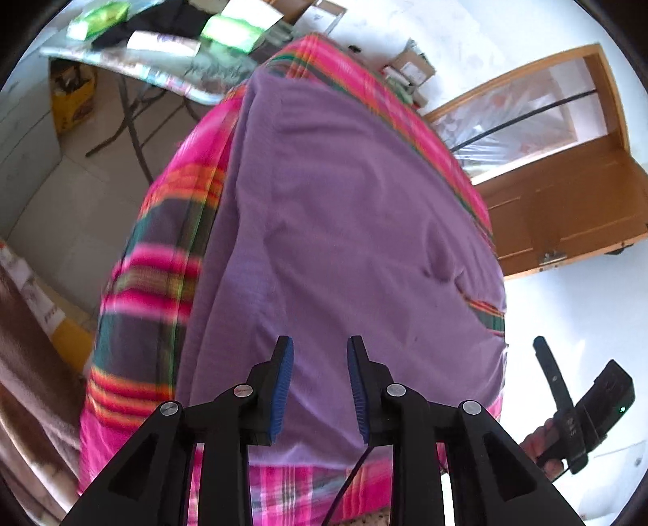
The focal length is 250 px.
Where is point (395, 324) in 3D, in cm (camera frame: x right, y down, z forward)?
(6.4, 4.0, 21.2)

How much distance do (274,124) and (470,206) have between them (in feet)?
1.855

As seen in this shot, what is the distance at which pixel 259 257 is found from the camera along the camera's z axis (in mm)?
142

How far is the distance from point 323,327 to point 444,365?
192 millimetres

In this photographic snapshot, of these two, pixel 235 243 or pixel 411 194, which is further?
pixel 411 194

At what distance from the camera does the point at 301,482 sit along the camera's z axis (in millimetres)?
139

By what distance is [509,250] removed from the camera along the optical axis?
116.6cm

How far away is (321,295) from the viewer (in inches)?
6.62

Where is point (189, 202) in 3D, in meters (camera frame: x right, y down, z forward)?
(-0.083, -0.047, 0.134)

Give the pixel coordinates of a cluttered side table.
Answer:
(190, 69)

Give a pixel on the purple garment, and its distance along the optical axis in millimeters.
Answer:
(348, 227), 201 millimeters

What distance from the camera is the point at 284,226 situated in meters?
0.166

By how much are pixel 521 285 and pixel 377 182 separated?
5.255 feet

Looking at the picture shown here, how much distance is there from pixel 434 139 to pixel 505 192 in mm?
1441

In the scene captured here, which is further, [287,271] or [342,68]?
[342,68]

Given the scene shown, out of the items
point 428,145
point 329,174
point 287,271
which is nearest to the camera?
point 287,271

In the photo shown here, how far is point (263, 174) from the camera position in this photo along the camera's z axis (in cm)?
15.9

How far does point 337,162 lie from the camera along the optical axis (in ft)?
0.678

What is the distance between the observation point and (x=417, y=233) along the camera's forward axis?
9.83 inches
